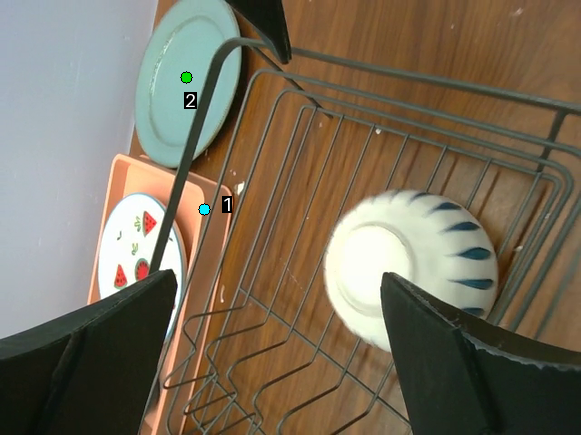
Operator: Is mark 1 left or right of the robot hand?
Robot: Left.
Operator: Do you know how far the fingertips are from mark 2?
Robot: 397 mm.
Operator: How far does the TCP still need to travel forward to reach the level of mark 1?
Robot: 183 mm.
